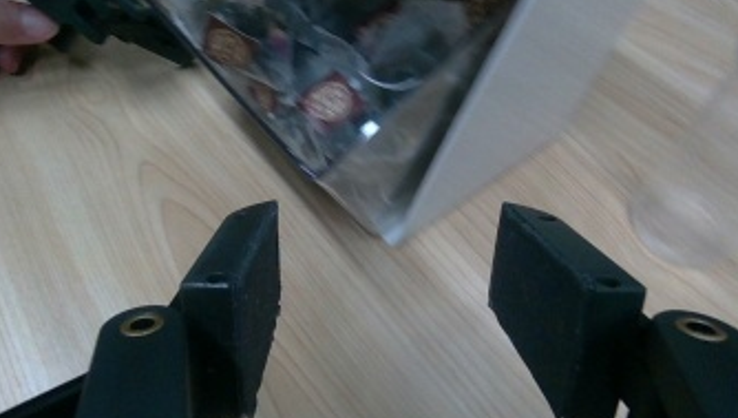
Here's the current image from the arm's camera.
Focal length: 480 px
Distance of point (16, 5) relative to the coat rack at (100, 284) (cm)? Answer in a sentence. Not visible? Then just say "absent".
absent
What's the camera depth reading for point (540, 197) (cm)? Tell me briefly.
Roughly 25.7 cm from the viewpoint.
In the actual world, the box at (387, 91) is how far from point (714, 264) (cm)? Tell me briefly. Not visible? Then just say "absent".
Best guess: 18.9 cm.
